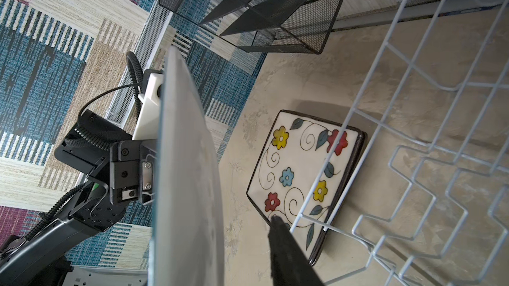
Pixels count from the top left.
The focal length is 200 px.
**Question:** Ignoring left-right and up-down, how far ahead of the fingers along the gripper's axis is the square flowered plate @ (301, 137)? Use mm.
**Answer:** approx. 294 mm

**Question:** Estimate the left/right move needed to align the gripper with the dish rack @ (464, 161). Use mm.
**Answer:** right by 270 mm

**Question:** How far forward, along the gripper's axis, is the dish rack @ (464, 161) from the tips of the jaws? Use mm.
**Answer:** approx. 132 mm

**Question:** Work out how far left or right the square flowered plate is from the claw. Use mm.
**Answer:** right by 134 mm

